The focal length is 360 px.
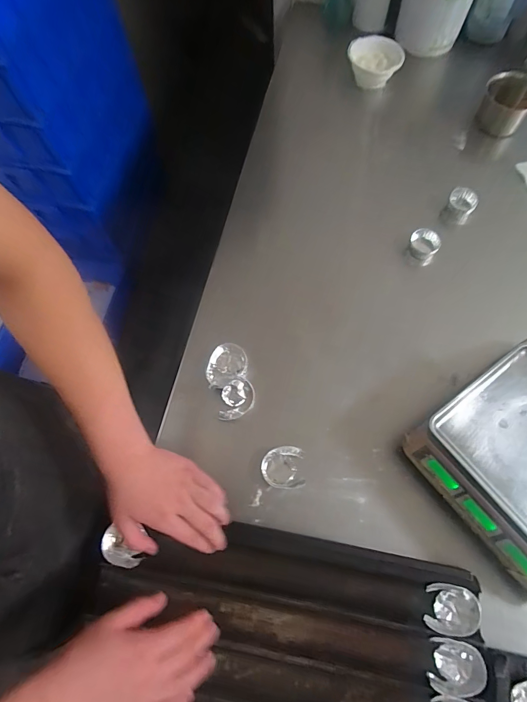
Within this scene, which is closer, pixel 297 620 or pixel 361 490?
pixel 297 620

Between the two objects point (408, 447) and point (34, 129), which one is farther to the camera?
point (34, 129)

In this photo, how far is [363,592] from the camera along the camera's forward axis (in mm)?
549

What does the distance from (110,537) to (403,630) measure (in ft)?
1.575

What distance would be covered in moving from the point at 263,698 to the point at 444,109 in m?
1.465

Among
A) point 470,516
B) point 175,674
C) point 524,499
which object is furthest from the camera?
point 470,516

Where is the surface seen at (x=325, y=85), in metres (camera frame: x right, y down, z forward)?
(0.208, -0.867, 1.278)

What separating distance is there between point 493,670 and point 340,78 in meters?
1.497

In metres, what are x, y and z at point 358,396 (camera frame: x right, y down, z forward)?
(0.186, 0.094, 0.697)

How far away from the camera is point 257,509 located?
0.616 metres

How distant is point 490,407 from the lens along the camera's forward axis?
57.2 centimetres

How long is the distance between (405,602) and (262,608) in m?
0.226

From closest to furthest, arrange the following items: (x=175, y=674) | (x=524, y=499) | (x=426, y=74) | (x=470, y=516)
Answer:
1. (x=175, y=674)
2. (x=524, y=499)
3. (x=470, y=516)
4. (x=426, y=74)

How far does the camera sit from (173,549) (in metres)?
0.562

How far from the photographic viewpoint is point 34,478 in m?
0.443

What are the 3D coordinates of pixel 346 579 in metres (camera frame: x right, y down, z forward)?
(0.134, 0.371, 0.552)

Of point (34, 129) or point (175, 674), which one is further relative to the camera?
point (34, 129)

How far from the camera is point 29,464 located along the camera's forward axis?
0.440 m

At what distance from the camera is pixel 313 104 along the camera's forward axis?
137.0 cm

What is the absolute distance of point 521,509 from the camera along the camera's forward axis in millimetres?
500

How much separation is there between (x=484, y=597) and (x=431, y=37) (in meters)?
1.376

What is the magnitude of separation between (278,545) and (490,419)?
0.395 metres

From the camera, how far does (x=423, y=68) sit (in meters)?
1.102
